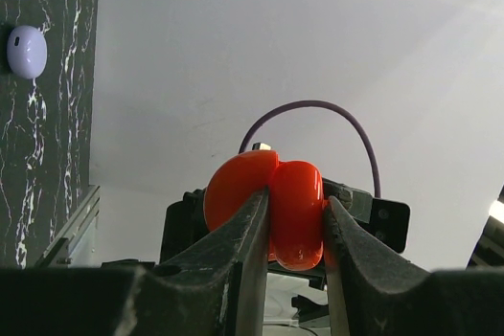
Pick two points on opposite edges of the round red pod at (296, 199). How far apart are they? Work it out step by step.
Real size ≈ 4.1 cm
Edges: (296, 161), (296, 270)
Size in the image = 270 - 161 = 109 px
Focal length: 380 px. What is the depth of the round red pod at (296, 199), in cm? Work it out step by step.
Depth = focal length · real size / size in the image = 380 · 4.1 / 109 = 14.3 cm
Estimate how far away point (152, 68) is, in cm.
69.6
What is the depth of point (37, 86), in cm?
41.5
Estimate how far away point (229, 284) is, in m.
0.07
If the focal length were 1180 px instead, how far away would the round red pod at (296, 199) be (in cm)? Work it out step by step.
Depth = focal length · real size / size in the image = 1180 · 4.1 / 109 = 44.4 cm
